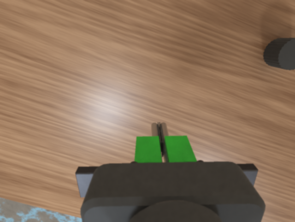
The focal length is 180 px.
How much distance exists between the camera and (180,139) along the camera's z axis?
0.398 feet

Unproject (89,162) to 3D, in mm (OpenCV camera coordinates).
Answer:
(-84, 74, 261)

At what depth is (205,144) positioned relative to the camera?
0.813ft

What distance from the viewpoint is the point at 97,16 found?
0.628ft

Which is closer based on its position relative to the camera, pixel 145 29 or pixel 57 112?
pixel 145 29

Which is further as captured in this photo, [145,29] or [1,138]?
[1,138]

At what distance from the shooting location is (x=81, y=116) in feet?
0.769

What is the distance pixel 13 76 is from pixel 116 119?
132 millimetres

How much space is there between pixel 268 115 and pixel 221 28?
0.126 metres

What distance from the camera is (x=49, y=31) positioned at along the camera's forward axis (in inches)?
7.77

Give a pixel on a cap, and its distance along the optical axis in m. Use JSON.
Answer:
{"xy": [281, 54], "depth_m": 0.178}

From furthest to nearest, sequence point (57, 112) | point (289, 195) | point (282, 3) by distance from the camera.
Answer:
point (289, 195) → point (57, 112) → point (282, 3)

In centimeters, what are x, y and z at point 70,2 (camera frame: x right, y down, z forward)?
(-7.9, -11.1, 18.7)

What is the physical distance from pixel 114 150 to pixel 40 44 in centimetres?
15.7

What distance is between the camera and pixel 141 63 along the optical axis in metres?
0.209

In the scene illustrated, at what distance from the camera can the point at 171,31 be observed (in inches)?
7.70

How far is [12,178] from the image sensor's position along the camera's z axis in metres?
0.275

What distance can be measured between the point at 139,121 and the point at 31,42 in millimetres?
153
